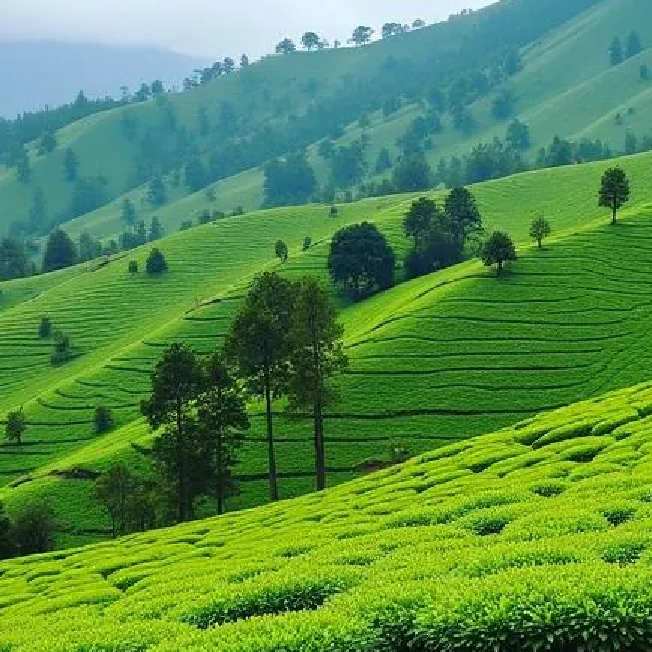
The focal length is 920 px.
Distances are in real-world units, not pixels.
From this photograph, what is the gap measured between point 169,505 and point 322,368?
1516cm

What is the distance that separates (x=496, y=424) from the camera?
7892 cm

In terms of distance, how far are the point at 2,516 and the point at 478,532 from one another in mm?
53198

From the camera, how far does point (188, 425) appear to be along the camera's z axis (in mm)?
68442

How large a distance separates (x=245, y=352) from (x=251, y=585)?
158 ft

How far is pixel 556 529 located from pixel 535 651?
6.75 m

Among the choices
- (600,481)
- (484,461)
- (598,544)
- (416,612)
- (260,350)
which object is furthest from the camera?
(260,350)

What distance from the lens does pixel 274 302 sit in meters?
67.9

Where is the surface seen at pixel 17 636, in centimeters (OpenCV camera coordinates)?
(-611, 614, 2075)

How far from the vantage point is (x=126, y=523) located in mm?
70562

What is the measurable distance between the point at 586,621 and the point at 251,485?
66.6m

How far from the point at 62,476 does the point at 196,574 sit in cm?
6255

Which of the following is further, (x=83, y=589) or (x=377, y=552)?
(x=83, y=589)

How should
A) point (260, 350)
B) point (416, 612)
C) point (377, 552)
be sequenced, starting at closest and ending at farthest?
1. point (416, 612)
2. point (377, 552)
3. point (260, 350)

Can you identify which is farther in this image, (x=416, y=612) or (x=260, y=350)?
(x=260, y=350)

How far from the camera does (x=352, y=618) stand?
13529mm

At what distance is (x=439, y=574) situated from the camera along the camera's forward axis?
629 inches

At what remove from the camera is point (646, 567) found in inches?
514

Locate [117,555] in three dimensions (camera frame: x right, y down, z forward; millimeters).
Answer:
(-8016, 8860, 39667)

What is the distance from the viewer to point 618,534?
16.2 m

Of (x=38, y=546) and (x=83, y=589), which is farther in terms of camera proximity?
(x=38, y=546)

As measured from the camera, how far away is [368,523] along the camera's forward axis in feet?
89.9

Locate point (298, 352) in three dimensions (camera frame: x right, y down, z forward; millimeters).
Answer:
(-1731, 1655, 66532)
